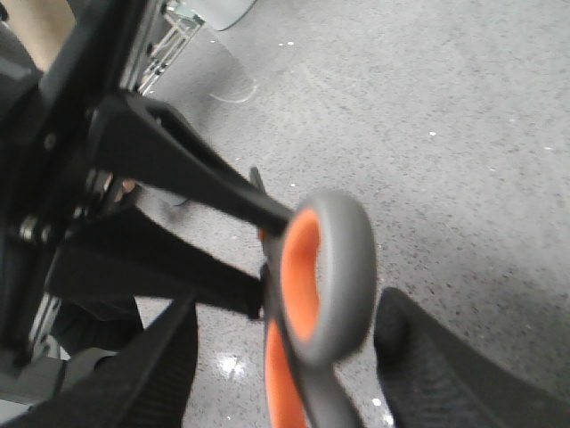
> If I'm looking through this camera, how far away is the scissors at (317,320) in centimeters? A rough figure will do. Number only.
9
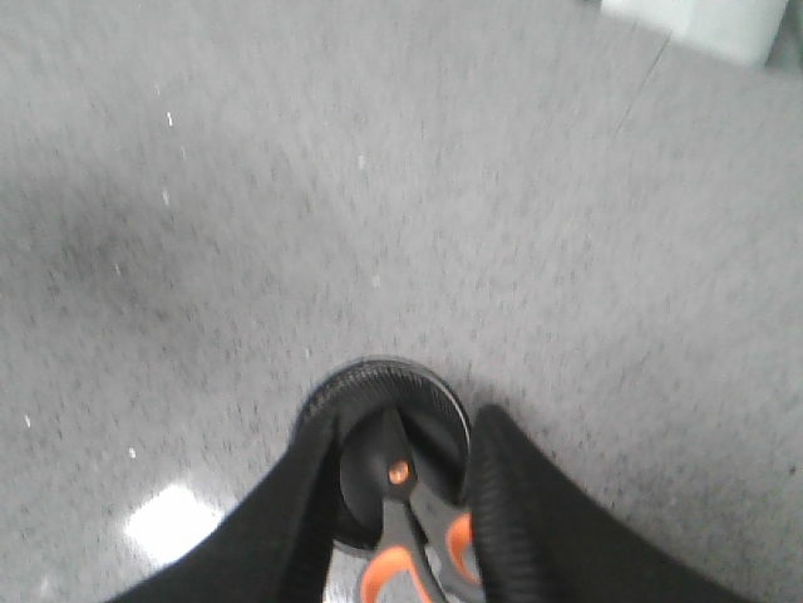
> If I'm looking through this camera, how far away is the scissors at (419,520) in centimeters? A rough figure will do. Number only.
26
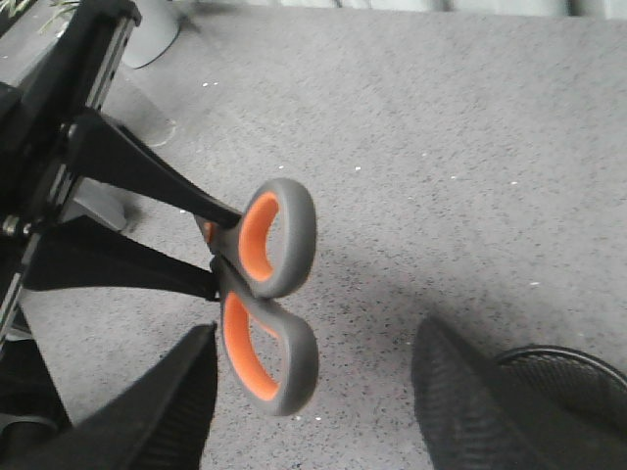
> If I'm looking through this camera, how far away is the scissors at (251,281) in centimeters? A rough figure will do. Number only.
17
